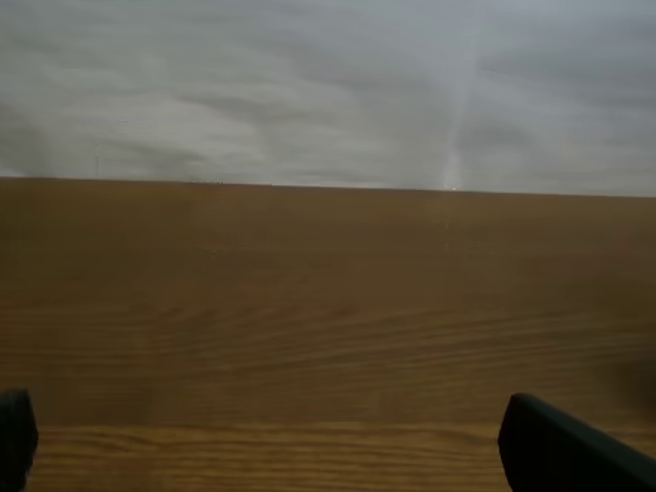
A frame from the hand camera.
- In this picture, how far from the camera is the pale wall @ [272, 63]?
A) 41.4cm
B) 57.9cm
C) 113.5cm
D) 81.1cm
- B
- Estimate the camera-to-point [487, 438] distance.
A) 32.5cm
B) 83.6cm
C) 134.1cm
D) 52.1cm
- A
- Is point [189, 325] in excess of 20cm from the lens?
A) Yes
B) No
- A
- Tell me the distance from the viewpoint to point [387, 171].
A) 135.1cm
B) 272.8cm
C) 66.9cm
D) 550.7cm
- C
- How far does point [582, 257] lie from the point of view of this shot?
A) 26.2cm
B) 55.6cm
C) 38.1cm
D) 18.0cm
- B
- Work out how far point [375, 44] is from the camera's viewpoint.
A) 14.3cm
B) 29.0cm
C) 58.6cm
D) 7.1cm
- C
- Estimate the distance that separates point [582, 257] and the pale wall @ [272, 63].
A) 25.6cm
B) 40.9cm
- B
